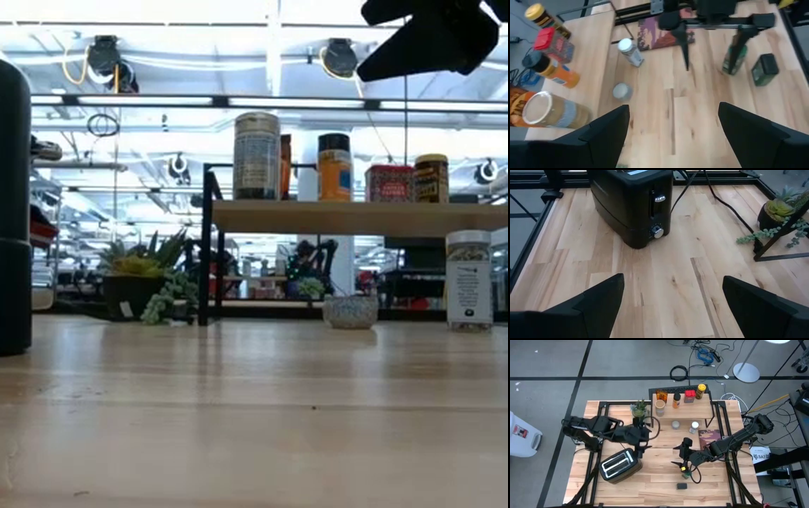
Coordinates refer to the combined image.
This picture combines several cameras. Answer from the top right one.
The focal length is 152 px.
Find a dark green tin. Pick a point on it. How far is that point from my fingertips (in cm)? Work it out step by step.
Where the fingertips would meet: at (674, 111), depth ≈ 11.0 cm
Dark green tin: at (764, 70), depth ≈ 36.5 cm
Ahead = object depth - fingertip depth = 36.5 - 11.0 = 25.5 cm
Right of the fingertips ≈ 24.3 cm
Down from the fingertips ≈ -5.6 cm
Total distance = sqrt(ahead^2 + right^2 + down^2) = sqrt(25.5^2 + 24.3^2 + (-5.6)^2) = 35.7 cm
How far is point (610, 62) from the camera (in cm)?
59.4
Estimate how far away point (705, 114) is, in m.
0.434
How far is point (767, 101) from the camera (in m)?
0.409
